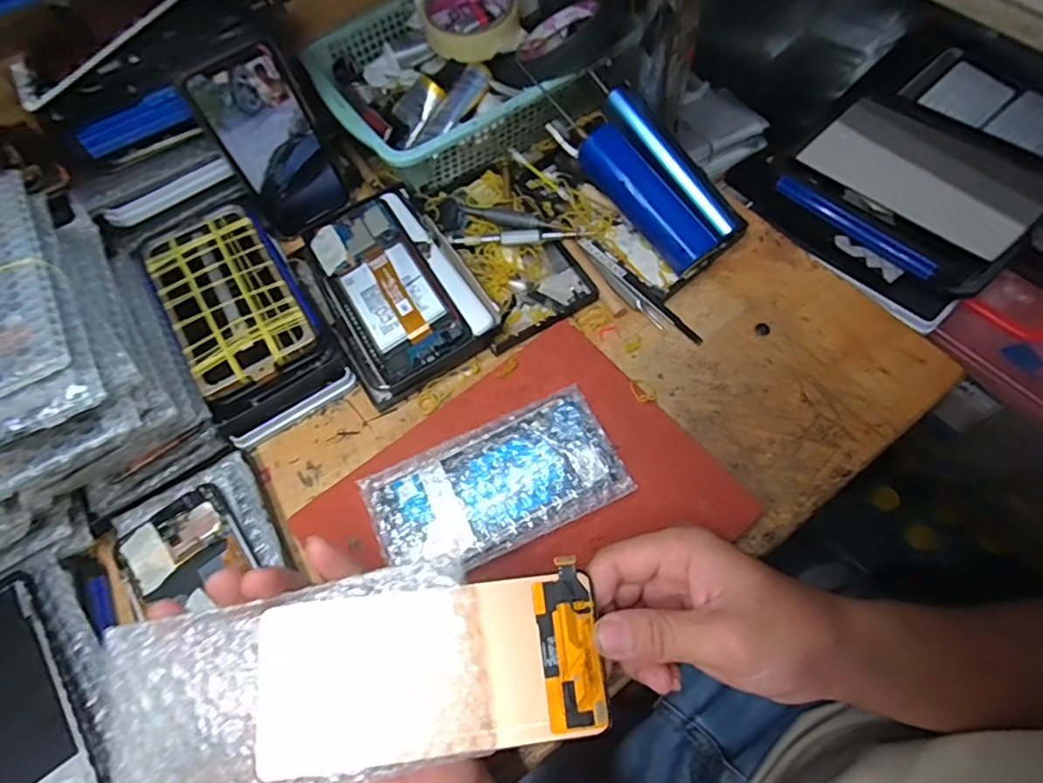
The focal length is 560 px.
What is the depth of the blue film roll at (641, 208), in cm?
44.7
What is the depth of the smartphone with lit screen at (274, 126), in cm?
45.1
